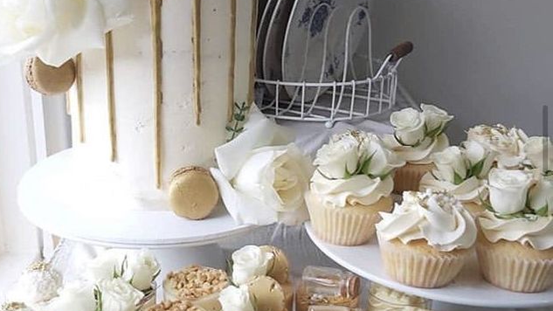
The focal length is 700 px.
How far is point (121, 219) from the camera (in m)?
0.868
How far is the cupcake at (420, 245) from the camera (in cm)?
72.2
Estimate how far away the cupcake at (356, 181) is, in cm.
79.7
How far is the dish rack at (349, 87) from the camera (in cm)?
120.1
